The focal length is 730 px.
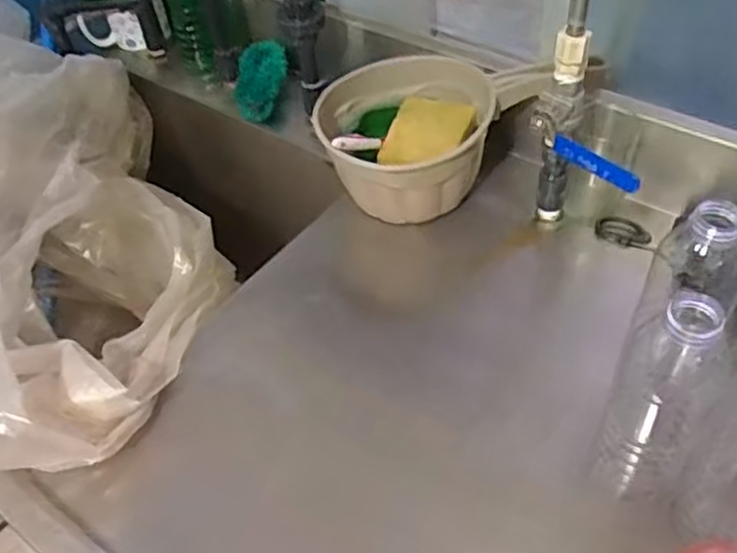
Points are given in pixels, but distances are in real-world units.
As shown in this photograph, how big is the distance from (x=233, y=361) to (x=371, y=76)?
35.2cm

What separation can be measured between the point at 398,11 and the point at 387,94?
0.527 ft

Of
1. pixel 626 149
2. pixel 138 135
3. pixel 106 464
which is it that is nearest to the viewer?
pixel 106 464

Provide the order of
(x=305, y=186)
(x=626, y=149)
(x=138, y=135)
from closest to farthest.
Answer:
1. (x=626, y=149)
2. (x=138, y=135)
3. (x=305, y=186)

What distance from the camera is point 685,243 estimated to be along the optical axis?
1.572ft

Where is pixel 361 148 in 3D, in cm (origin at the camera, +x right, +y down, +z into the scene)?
(-0.7, -12.5, 71.3)

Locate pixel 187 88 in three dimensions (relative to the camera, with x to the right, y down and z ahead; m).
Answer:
(-0.265, -0.275, 1.064)

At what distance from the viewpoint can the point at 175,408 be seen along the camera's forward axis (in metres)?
0.65

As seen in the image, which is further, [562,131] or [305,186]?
[305,186]

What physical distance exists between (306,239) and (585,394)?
0.31 m

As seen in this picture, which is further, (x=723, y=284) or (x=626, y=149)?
(x=626, y=149)

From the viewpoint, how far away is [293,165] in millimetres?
1170

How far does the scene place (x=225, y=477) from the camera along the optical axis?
2.094 ft

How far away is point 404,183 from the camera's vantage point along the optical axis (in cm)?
70.4

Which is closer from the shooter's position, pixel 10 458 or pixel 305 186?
pixel 10 458

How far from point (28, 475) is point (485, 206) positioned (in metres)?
0.51

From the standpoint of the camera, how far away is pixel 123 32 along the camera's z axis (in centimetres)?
103.8

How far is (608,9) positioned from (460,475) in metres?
0.49

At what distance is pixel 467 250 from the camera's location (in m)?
0.72

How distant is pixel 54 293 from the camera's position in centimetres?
111.1

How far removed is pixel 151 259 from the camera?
0.85 metres

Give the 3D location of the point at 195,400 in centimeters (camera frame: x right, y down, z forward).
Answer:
(-15.5, 11.1, 65.5)

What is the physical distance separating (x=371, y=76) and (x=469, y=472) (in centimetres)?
44.4
